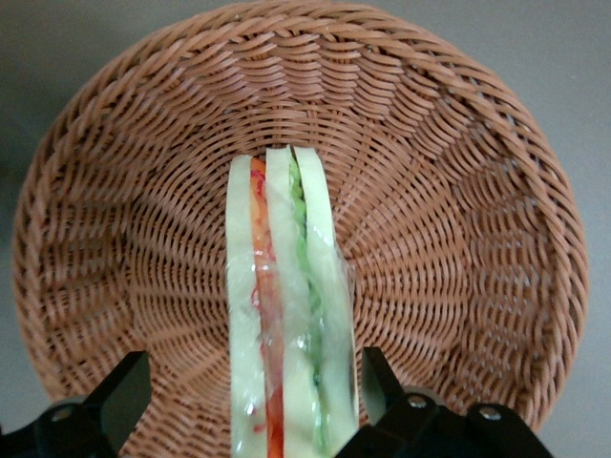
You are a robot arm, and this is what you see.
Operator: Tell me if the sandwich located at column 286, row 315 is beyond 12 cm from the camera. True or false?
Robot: True.
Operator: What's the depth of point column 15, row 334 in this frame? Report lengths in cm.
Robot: 25.9 cm.
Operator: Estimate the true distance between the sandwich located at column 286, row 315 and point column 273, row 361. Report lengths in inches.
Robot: Looks like 0.8 in.
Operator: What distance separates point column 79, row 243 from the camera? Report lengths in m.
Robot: Estimated at 0.208 m.
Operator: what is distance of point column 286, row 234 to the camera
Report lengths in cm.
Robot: Looks like 16.8 cm.
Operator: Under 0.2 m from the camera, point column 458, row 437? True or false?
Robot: True.
